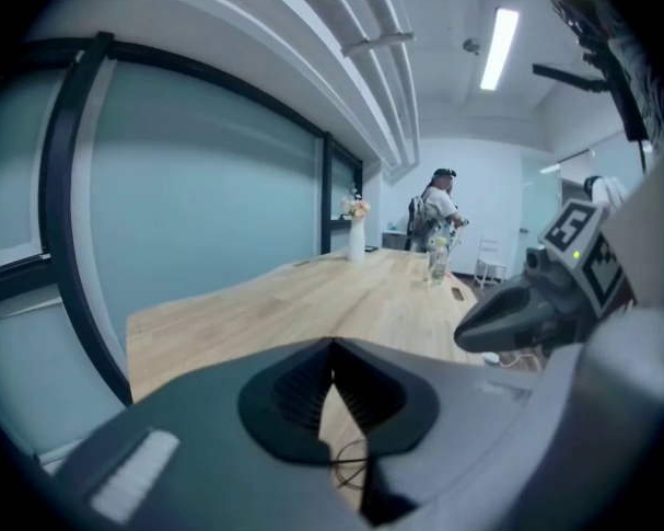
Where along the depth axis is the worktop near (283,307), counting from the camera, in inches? Roughly 16.2 in
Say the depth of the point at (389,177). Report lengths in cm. Roughly 274.2 cm
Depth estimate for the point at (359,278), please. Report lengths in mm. Roughly 634 mm
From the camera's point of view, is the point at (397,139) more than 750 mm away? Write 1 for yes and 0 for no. 1
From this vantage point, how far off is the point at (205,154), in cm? Roughly 63.6 cm
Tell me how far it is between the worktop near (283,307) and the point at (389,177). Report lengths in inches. Roughly 123.5 in
